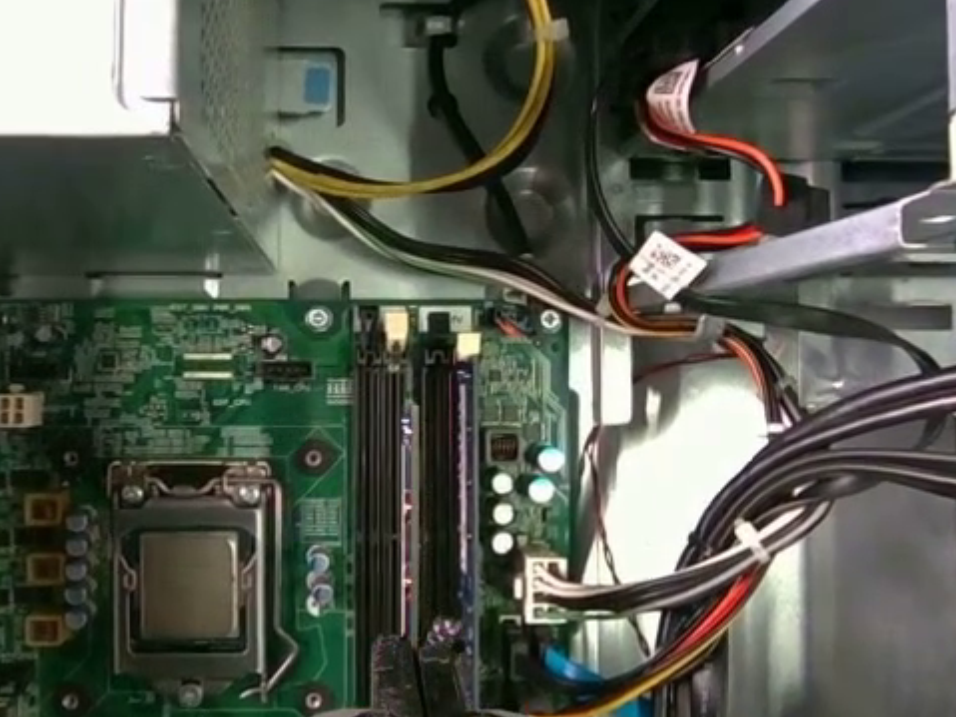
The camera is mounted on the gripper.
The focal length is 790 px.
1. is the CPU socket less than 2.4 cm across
no
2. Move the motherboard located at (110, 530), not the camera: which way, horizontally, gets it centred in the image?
right
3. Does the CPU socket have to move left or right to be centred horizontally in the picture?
right
